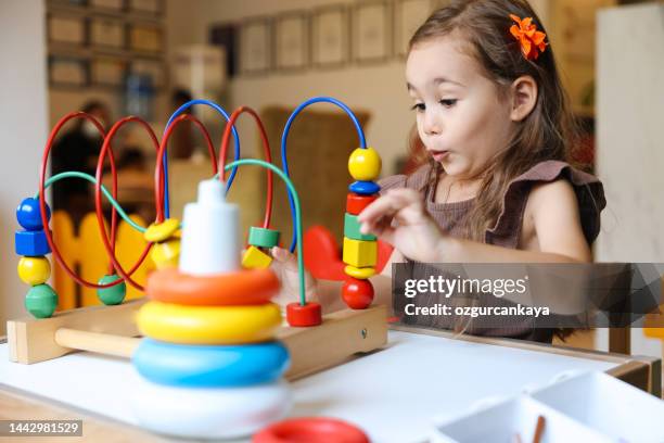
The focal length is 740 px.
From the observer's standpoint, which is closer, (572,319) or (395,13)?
(572,319)

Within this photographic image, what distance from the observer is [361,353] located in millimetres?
683

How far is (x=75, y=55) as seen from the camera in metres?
5.11

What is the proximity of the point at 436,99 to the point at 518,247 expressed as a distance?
21 cm

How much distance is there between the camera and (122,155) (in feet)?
14.8

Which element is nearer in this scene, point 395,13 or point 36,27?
point 36,27

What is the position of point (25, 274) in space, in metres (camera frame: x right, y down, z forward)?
(-0.30, 0.05, 0.72)

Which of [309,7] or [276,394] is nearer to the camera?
[276,394]

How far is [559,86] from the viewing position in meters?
1.03

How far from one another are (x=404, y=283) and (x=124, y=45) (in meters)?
4.89

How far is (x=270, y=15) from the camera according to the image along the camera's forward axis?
5414 mm

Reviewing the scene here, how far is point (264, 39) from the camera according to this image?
5.45 m

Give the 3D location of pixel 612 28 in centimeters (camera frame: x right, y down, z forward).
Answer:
(78, -54, 205)

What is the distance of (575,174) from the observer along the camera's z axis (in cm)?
86

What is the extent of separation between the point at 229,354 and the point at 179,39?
5.68 metres

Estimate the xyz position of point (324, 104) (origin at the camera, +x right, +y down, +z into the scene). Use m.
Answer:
(-0.04, -0.68, 4.30)

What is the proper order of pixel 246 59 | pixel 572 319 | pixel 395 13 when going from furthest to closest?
1. pixel 246 59
2. pixel 395 13
3. pixel 572 319

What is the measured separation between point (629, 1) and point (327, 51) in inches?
80.3

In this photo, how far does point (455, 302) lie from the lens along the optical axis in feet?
2.90

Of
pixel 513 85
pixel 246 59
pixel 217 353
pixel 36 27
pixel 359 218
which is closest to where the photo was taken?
pixel 217 353

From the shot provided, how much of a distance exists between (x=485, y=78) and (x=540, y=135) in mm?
112

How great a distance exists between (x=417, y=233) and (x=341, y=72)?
4481mm

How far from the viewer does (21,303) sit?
2.13 m
